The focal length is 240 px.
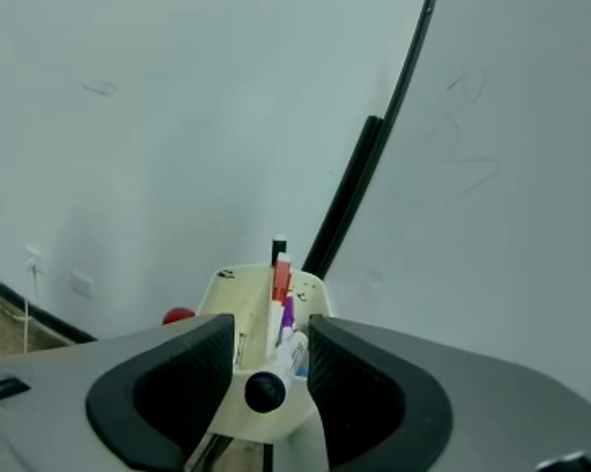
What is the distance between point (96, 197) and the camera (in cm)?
61.1

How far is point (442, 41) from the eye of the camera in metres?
0.136

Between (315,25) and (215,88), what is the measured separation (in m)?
0.311

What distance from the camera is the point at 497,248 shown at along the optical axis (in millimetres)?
81

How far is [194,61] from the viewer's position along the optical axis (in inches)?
19.57

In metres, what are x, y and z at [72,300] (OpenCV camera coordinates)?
(-0.855, 0.289, 0.750)

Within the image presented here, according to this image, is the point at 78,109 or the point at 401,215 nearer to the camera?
the point at 401,215

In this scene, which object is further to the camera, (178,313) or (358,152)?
(358,152)

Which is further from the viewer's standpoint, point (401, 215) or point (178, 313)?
point (178, 313)

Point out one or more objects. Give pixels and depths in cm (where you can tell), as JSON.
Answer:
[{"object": "whiteboard marker", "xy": [266, 391]}, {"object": "cream holder box", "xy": [227, 297], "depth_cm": 22.7}]

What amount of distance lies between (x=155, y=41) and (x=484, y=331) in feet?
2.589

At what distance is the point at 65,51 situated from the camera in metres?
0.416

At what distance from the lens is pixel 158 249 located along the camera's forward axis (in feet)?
2.287

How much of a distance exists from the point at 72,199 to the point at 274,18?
0.815 metres

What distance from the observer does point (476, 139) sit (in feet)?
0.330

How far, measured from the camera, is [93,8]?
0.379 metres

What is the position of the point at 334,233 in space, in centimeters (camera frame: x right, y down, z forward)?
(3.9, -0.2, 24.5)

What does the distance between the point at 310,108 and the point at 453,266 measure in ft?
1.932
